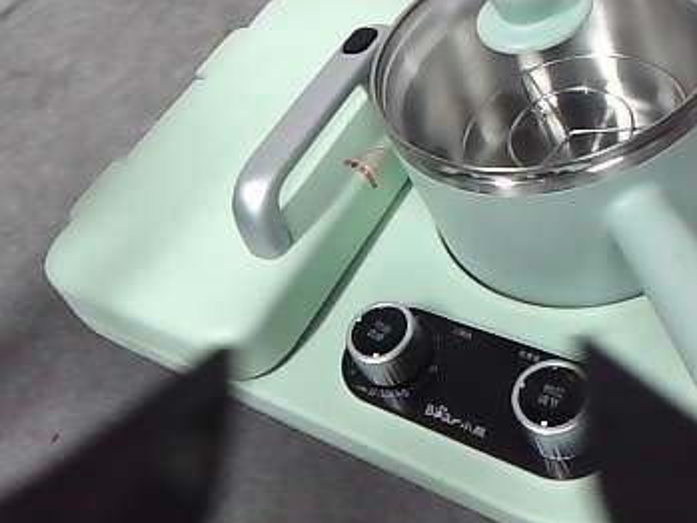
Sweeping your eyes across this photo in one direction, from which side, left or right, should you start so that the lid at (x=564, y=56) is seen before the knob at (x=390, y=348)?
right

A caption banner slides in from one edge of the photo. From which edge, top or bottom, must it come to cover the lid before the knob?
top

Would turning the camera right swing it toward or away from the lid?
toward

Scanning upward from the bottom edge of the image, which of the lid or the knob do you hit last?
the lid

